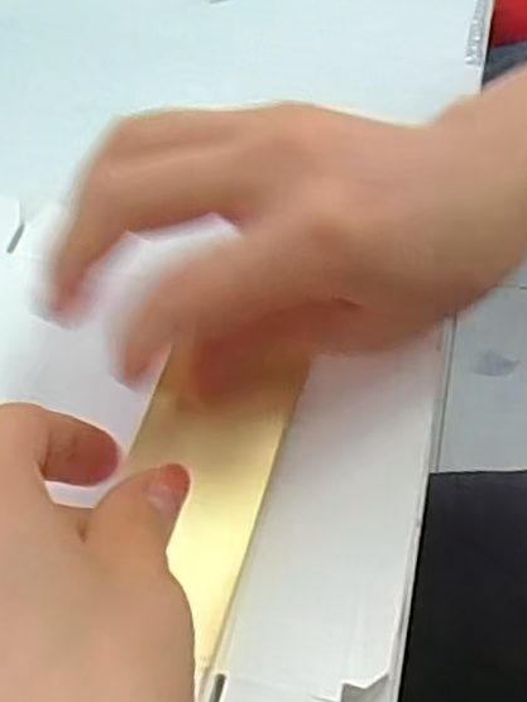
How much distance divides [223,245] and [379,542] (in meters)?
0.09

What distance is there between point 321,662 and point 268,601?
20 millimetres

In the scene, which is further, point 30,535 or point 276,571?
point 276,571

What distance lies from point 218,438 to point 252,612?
0.155 feet

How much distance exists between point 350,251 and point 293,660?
10.4 cm

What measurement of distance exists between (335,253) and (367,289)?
0.01 metres

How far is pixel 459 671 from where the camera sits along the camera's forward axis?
369 mm

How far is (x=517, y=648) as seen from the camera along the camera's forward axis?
365mm

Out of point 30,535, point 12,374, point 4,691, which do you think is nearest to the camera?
point 4,691

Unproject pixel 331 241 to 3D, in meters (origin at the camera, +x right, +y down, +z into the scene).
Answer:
(0.016, -0.026, 0.193)

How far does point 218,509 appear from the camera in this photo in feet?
0.77

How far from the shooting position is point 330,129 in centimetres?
21.2

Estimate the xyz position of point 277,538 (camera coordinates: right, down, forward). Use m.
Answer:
(0.004, 0.051, 0.232)

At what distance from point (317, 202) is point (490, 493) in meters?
0.25

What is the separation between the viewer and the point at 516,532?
1.254 feet

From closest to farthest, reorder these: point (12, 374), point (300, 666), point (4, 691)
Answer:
point (4, 691) < point (300, 666) < point (12, 374)

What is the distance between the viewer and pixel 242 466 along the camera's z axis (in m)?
0.24

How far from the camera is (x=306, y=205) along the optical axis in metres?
0.19

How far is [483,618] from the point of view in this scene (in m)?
0.37

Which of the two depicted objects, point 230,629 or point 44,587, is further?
point 230,629

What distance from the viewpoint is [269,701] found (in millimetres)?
210

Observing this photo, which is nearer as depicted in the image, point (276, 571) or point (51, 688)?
point (51, 688)

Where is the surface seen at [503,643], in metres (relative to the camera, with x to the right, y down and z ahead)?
(0.103, 0.124, 0.366)
